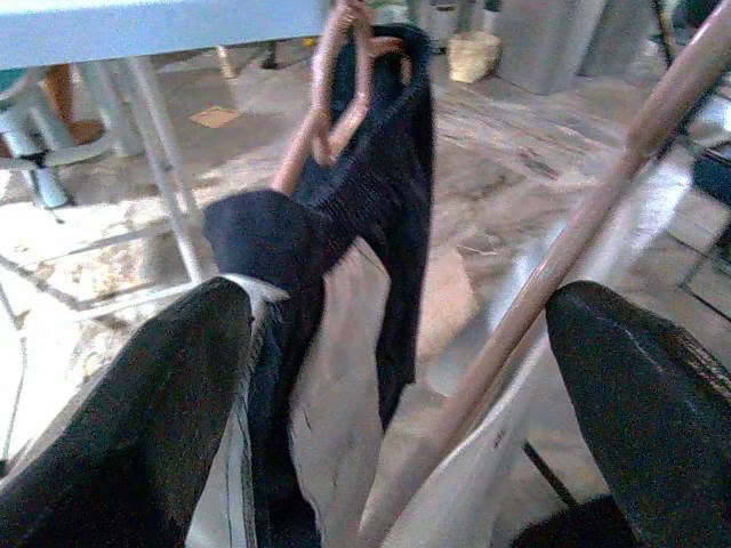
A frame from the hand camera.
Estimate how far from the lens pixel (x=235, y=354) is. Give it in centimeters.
9.4 centimeters
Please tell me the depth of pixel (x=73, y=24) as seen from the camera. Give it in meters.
0.358 meters
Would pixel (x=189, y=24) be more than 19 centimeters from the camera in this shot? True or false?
True
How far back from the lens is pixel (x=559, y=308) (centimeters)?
9.5 centimeters
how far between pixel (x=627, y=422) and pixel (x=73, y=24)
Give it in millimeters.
446 millimeters
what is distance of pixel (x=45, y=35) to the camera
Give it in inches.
14.0 inches
